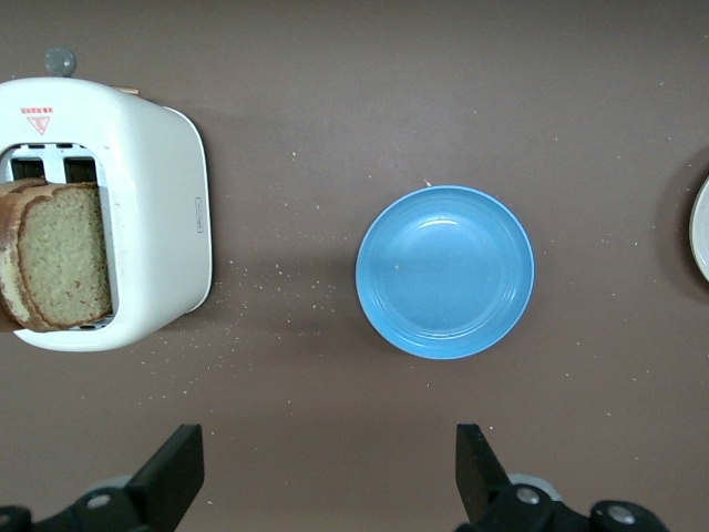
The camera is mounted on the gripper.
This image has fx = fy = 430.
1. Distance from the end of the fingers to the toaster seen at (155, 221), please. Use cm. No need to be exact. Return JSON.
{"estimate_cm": 27}
